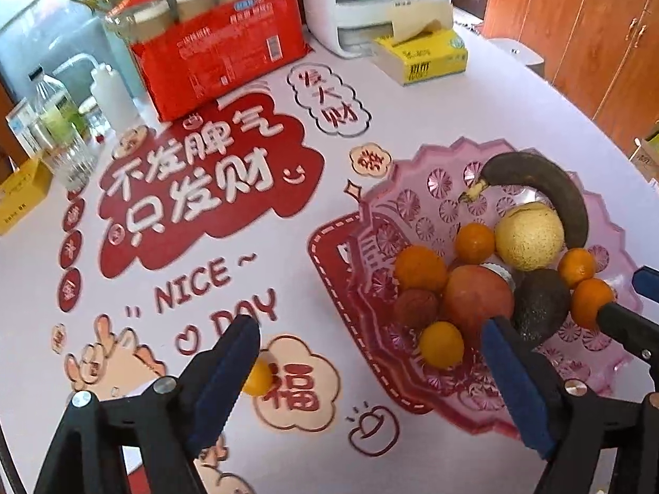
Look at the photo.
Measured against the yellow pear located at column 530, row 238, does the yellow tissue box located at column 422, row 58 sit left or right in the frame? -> left
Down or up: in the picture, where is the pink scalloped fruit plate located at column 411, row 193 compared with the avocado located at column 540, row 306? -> up
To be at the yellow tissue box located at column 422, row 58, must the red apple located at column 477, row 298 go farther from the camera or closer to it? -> farther
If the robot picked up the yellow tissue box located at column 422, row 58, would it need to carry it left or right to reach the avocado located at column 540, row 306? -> right
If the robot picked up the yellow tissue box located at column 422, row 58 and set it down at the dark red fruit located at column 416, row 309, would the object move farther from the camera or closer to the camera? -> closer
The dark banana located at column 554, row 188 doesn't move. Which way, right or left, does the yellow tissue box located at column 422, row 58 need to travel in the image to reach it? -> right
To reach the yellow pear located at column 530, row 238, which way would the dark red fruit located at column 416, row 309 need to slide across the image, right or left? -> right
